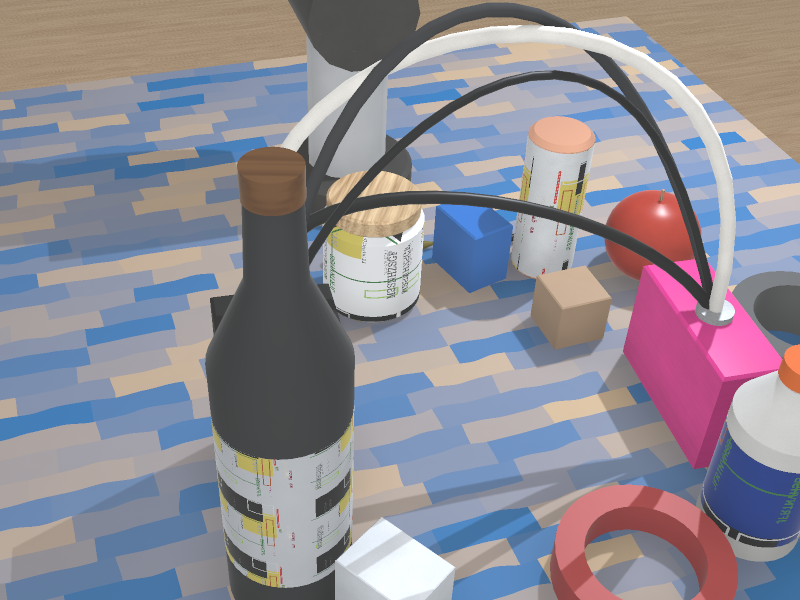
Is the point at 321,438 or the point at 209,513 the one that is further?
the point at 209,513

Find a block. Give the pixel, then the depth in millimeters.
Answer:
[472, 244], 832 millimeters

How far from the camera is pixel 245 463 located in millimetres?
528

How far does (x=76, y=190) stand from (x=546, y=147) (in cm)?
44.4

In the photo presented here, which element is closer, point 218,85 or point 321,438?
point 321,438

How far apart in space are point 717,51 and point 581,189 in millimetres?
2013

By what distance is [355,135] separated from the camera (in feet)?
2.955

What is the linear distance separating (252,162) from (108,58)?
219.0 centimetres

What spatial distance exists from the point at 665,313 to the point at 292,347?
0.343 metres

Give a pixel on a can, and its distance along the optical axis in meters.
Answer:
(552, 186), 0.816 meters

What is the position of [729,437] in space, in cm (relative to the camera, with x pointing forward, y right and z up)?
(63.4, 20.3, -8.5)

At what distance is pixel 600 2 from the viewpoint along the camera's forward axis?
2849 mm

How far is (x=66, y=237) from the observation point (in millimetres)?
902

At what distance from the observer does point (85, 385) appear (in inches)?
30.08

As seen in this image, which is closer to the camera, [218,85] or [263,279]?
[263,279]

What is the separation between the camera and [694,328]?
704mm

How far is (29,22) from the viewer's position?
261.4cm

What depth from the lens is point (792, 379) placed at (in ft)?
1.953

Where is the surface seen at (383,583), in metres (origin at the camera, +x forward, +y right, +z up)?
(0.585, -0.009, -0.161)
